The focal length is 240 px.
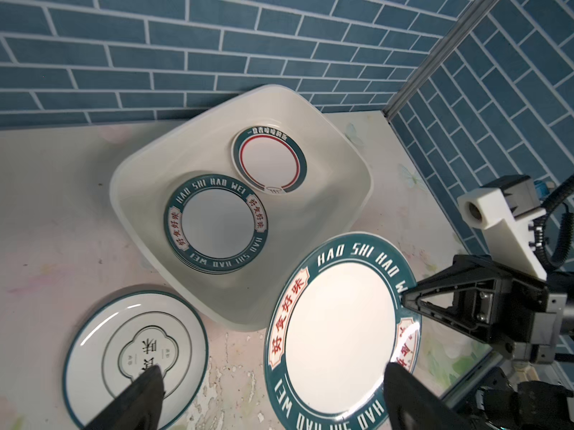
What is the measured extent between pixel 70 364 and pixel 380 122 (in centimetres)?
93.5

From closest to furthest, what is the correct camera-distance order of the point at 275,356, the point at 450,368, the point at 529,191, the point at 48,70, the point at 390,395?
the point at 390,395
the point at 275,356
the point at 529,191
the point at 48,70
the point at 450,368

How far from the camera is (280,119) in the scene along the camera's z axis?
0.606 metres

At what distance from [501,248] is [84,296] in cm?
52.1

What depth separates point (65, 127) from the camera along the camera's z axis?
0.451 m

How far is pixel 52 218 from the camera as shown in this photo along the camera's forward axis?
36.2cm

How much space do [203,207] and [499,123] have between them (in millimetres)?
777

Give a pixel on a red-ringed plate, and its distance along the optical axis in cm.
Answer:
(269, 164), 56.6 cm

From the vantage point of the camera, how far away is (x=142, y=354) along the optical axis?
32.7 cm

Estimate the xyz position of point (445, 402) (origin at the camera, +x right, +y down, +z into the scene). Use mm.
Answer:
(320, 357, 484)

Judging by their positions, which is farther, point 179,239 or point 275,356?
point 179,239

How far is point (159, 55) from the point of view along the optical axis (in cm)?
43.6

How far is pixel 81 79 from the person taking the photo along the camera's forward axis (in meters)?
0.410

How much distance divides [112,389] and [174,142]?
0.359 meters

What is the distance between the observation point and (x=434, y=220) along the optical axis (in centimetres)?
72.9

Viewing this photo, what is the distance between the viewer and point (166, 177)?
0.440 meters

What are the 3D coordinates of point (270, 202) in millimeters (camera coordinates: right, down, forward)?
(-40, -23, 527)

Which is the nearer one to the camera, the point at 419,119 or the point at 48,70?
the point at 48,70
